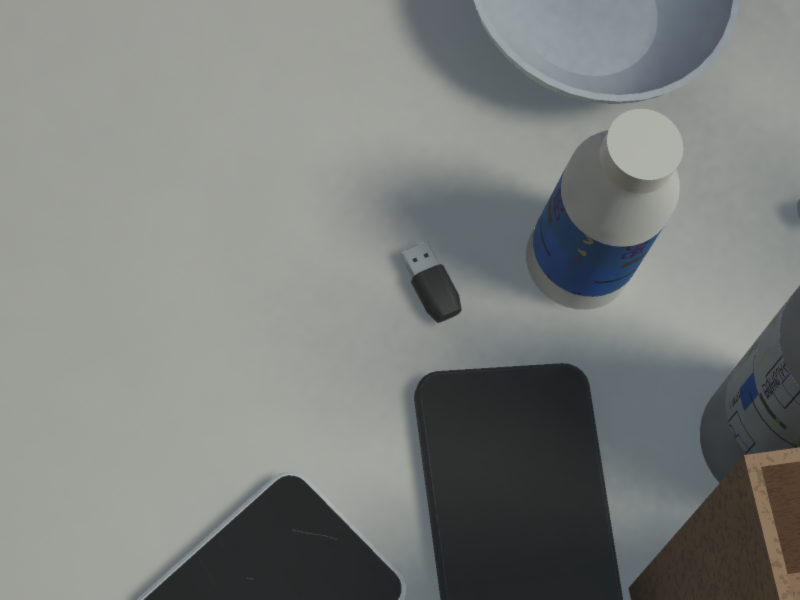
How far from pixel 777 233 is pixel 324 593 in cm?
25.9

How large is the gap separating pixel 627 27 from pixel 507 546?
24.6cm

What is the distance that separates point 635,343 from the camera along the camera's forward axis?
45.04 inches

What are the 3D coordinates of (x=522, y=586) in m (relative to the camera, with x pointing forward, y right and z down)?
(1.088, 0.049, 0.114)

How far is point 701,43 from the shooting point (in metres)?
1.177

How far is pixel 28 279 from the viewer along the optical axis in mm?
1111

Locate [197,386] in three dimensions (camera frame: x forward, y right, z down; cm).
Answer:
(110.6, -8.2, 3.5)

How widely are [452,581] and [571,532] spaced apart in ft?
0.176

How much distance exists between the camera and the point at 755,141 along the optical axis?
3.899ft

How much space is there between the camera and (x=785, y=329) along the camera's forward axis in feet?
3.348

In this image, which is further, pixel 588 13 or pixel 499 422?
pixel 588 13

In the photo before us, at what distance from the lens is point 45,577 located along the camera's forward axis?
1.067m

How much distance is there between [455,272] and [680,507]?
0.442 ft

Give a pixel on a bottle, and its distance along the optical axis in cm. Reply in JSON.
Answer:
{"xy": [606, 211], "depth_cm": 106.5}

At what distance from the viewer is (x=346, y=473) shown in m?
1.102

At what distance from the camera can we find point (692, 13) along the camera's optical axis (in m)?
1.190

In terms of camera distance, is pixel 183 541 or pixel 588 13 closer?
pixel 183 541

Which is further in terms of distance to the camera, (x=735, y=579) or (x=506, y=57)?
(x=506, y=57)
